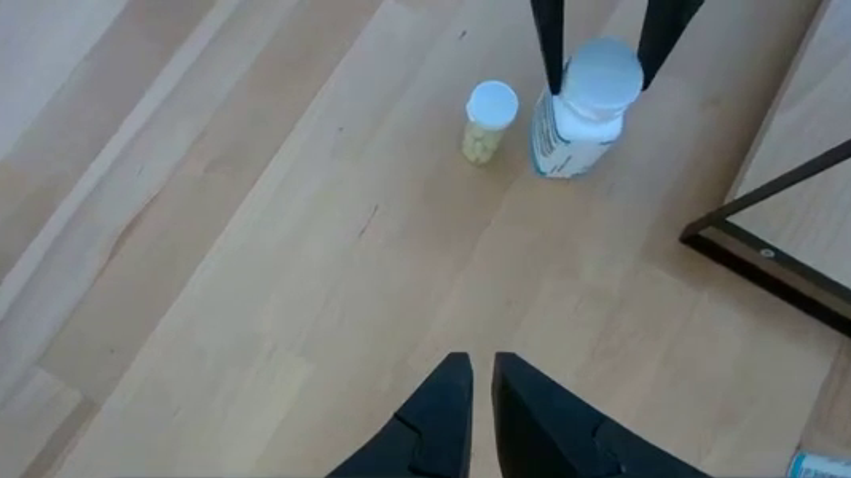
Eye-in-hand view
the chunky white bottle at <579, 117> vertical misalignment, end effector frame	4.9 cm up.
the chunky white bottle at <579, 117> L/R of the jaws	Right.
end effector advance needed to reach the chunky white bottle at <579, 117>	19.3 cm.
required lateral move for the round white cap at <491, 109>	Right.
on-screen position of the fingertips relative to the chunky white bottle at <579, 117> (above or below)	Below.
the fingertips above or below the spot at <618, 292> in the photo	Below.
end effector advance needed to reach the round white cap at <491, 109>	19.9 cm.
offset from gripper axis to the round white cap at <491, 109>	2.3 cm right, 5.2 cm up.
